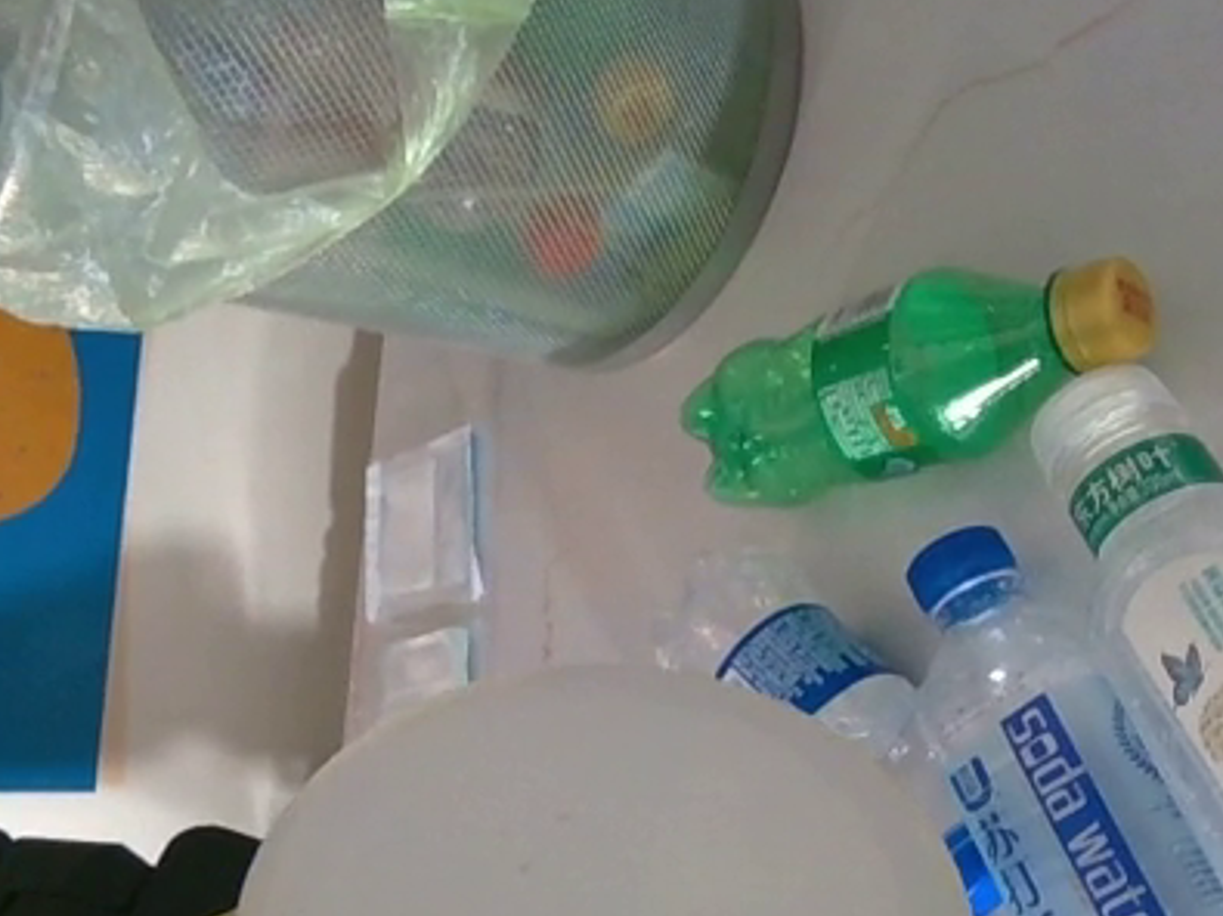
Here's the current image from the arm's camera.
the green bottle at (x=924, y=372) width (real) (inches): 2.1
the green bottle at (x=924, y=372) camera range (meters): 0.366
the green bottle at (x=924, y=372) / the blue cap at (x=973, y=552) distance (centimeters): 5.6
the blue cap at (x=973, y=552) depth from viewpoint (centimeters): 37.0
